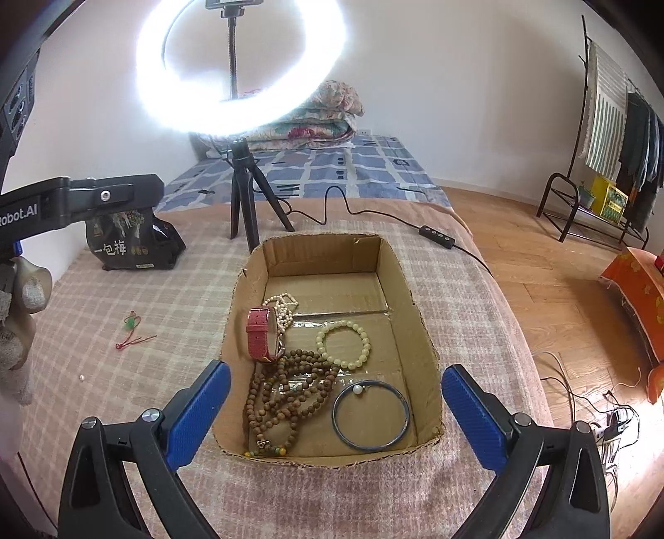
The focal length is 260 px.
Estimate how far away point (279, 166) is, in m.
0.818
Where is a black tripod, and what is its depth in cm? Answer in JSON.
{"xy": [247, 173], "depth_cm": 32.7}
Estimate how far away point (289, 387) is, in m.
0.226
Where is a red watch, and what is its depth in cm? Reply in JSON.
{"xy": [266, 347], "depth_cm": 22.3}
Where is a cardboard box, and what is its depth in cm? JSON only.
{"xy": [337, 275], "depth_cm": 35.6}
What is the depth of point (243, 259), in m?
0.398
